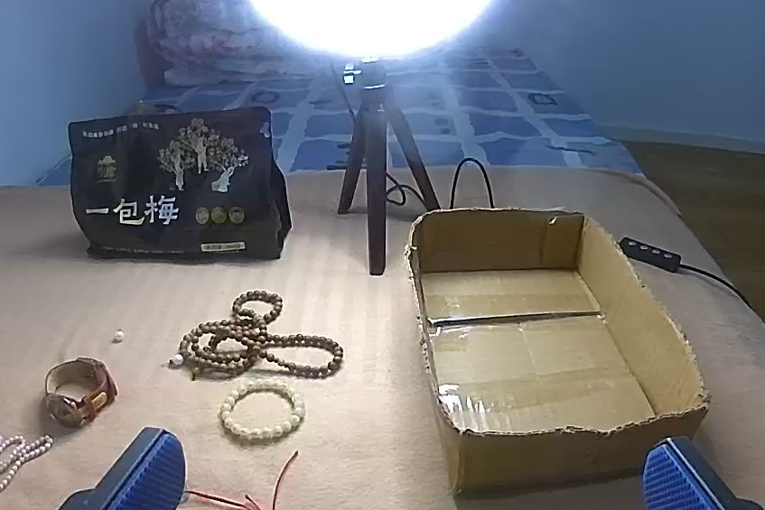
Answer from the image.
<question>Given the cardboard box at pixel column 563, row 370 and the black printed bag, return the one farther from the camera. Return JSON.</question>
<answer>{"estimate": "black printed bag"}</answer>
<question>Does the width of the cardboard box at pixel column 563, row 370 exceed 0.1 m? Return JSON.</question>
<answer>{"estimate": true}</answer>
